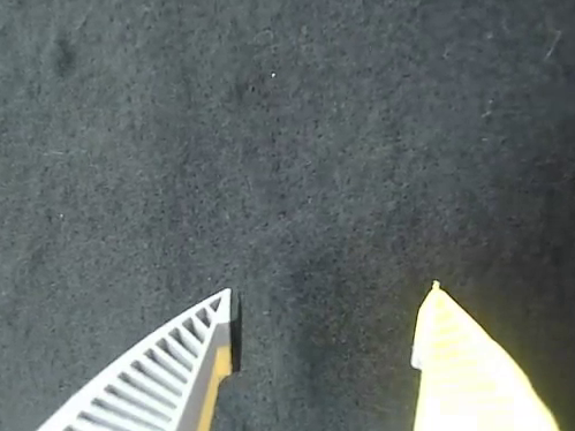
**Please give distance of point [353, 210] from point [543, 156]. (Unit: cm) Number only.**
5

**Point [543, 156] is how far from the camera? (Unit: cm) Number only.**
13

**Estimate the camera's range to point [257, 231]. (Unit: cm) Number only.**
14

**I want to know how far point [88, 303] is from the camera. (Unit: cm) Number only.**
16

**How far is point [520, 166] from where the picture was taken? (Unit: cm) Number only.**
13

